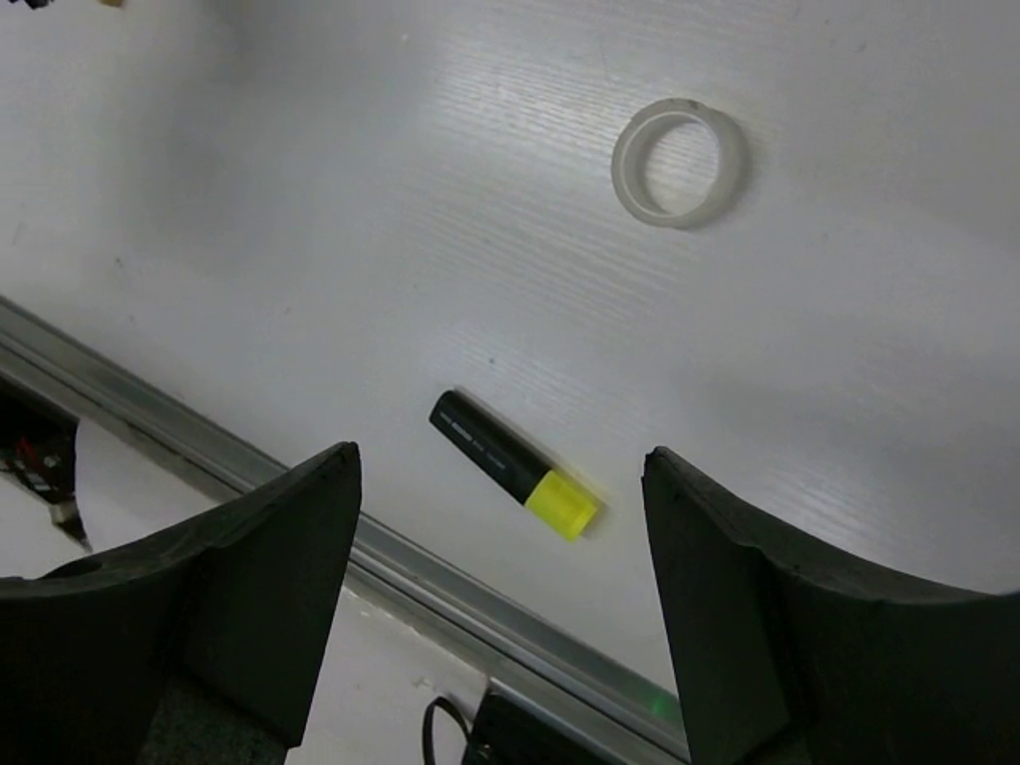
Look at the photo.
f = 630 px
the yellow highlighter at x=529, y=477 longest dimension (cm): 10.3
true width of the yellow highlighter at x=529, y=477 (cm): 2.5
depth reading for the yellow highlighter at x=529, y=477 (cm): 32.8
